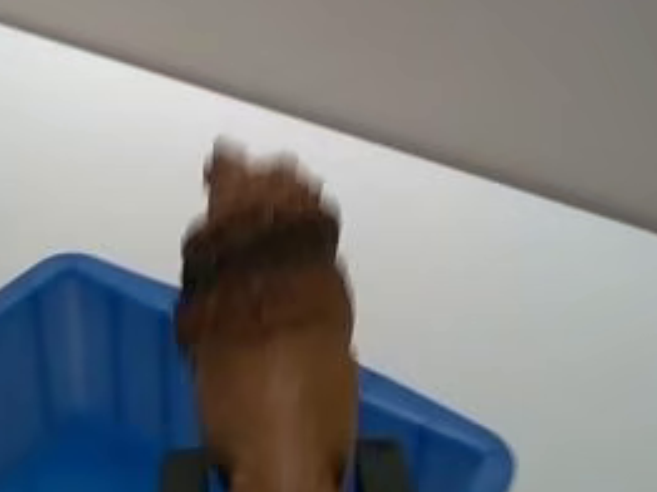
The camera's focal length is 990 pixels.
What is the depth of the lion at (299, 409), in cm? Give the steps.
Actual span ≈ 2.7 cm
Edge pixels: (199, 415), (357, 406)
Span in the image = √((357 - 199)² + (415 - 406)²) = 158 px
Distance from the camera = focal length × actual span / span in the image = 990 × 2.7 / 158 = 16.9 cm
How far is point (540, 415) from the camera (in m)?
0.400
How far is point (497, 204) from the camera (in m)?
0.523
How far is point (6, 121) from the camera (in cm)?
57.9
